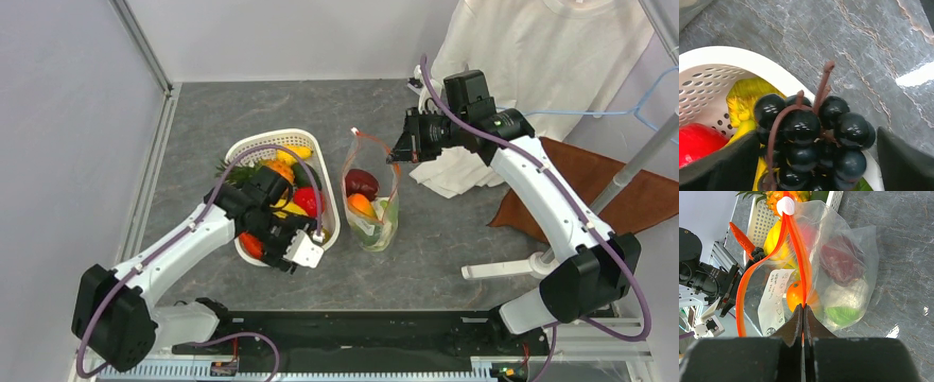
Which is nearer in depth, the grapes @ 805,164 or point 713,105?
Answer:
the grapes @ 805,164
what depth is point 853,35 at
Answer:
roughly 21.7 cm
How far off is point 721,39 from whoever took this picture?
Answer:
roughly 24.9 cm
Report the point-to-point distance between point 802,3 and the grapes @ 805,164.
Answer:
roughly 15.2 cm
Give me the depth of point 802,3.
Answer:
roughly 22.1 cm
How far is point 727,26 from point 721,39?
Answer:
roughly 1.4 cm
How far from the camera would you say point 727,26 is?
Answer:
roughly 24.4 cm
